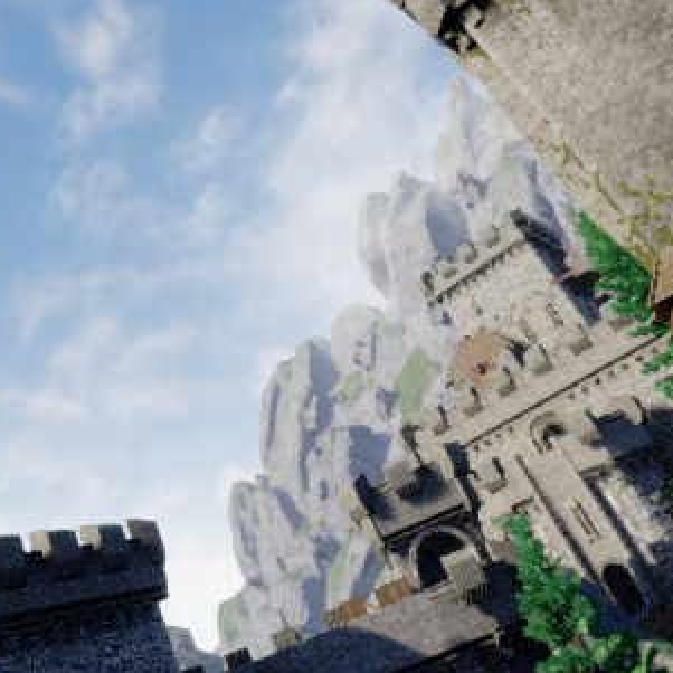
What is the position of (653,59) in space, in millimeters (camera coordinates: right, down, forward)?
(7692, -7051, 20025)

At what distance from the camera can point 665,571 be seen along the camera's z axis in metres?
48.3

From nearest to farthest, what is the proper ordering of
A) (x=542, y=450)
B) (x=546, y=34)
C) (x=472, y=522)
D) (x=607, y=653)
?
1. (x=546, y=34)
2. (x=607, y=653)
3. (x=472, y=522)
4. (x=542, y=450)

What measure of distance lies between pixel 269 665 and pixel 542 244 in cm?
5150

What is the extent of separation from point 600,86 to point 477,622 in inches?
933

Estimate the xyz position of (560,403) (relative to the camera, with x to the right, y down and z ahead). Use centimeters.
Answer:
(1524, 476, 5631)

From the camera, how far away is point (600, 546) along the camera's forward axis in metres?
50.1

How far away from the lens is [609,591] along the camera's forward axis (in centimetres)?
4957

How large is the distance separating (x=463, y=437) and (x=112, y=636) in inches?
1451

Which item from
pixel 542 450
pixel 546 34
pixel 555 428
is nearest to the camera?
pixel 546 34

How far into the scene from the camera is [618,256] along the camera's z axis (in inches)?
1186

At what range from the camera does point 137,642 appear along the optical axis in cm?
2817

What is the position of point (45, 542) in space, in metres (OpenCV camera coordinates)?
(-11.37, 8.03, 26.30)

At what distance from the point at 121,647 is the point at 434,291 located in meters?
53.6

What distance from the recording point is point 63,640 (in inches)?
1005

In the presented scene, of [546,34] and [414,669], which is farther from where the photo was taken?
[414,669]

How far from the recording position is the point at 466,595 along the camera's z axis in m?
34.2

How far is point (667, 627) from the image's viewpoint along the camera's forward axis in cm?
4252

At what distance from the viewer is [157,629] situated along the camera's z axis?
29335 millimetres

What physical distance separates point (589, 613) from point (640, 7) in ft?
67.8

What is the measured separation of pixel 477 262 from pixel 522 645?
44.0 meters

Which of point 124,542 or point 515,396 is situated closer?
point 124,542

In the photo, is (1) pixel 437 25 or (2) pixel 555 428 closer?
(1) pixel 437 25
